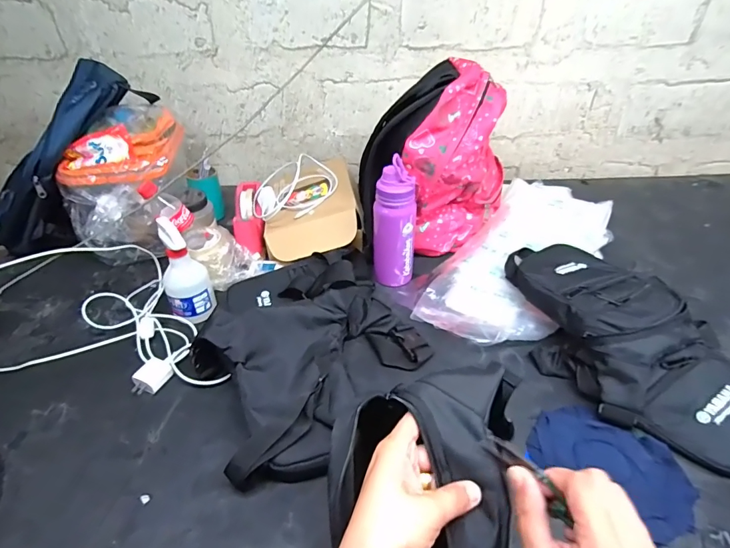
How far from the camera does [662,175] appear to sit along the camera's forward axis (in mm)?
1243

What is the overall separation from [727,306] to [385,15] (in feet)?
3.073

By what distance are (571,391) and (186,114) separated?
114.2cm

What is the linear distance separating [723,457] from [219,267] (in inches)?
32.53

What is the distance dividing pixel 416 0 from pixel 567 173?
2.090 ft

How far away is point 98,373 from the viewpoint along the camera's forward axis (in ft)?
2.139

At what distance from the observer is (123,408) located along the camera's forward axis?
0.600 metres

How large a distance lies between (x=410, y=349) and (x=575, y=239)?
1.339 feet

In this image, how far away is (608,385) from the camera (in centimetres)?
58.9

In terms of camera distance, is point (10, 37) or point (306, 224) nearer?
point (306, 224)

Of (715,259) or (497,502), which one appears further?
(715,259)

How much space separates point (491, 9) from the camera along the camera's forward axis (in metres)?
1.004

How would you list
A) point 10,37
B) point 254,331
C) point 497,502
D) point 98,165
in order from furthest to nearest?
point 10,37, point 98,165, point 254,331, point 497,502

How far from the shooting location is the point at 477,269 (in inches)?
32.06

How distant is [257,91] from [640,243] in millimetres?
1006

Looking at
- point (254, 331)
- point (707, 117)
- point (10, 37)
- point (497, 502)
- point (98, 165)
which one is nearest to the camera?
point (497, 502)

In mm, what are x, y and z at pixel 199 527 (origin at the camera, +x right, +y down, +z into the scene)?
(-196, 299, 479)

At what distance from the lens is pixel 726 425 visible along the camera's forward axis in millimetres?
551

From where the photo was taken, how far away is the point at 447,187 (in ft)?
2.557

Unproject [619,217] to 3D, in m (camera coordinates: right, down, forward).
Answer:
(0.591, -0.131, 0.997)

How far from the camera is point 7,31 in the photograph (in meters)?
0.991

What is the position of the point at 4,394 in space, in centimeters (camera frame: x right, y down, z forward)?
(-56.2, 18.7, 61.5)

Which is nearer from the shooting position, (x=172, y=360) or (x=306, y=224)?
(x=172, y=360)
